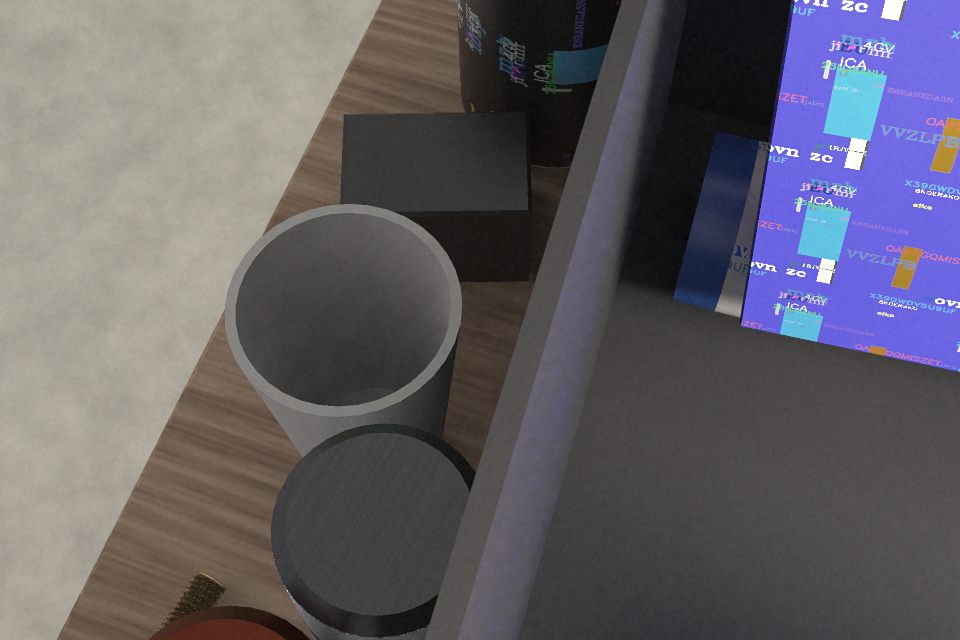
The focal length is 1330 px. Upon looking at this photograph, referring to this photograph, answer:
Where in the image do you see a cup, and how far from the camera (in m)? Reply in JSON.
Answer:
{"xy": [346, 322], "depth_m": 0.433}

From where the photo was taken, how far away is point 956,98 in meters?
0.30

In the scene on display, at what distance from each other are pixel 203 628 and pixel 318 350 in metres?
0.14

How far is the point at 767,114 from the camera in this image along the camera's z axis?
0.52 metres

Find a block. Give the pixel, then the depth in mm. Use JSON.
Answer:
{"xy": [449, 183], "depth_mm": 455}

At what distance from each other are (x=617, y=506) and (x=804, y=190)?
149 mm

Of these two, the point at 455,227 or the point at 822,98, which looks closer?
the point at 822,98

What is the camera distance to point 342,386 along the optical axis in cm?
46.5

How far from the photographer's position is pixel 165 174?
1455mm

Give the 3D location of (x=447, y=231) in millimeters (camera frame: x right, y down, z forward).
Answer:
(-11, -31, 460)

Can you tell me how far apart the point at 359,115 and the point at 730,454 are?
175 mm

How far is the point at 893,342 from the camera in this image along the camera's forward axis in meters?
0.40

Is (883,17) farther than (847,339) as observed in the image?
No

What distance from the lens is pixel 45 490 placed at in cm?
129.8

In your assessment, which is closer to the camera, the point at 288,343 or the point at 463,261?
the point at 288,343

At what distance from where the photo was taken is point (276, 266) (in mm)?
389

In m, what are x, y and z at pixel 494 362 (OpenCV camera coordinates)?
(0.005, 0.015, 0.481)

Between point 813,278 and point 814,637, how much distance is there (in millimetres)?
128

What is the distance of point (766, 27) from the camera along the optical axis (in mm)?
471
